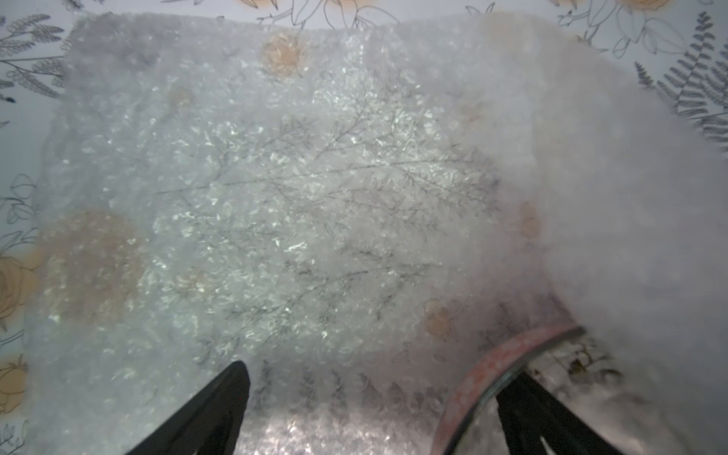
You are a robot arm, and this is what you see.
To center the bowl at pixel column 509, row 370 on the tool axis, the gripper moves 4 cm to the right and 1 cm up.
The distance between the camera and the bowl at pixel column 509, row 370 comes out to 8 cm.
